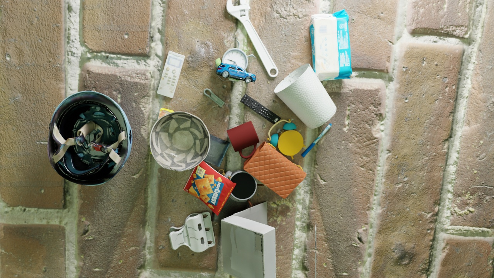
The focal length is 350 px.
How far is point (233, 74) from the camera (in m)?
1.02
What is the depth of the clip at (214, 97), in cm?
110.4
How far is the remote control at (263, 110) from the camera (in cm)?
112.9
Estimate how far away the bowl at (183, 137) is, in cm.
107.2
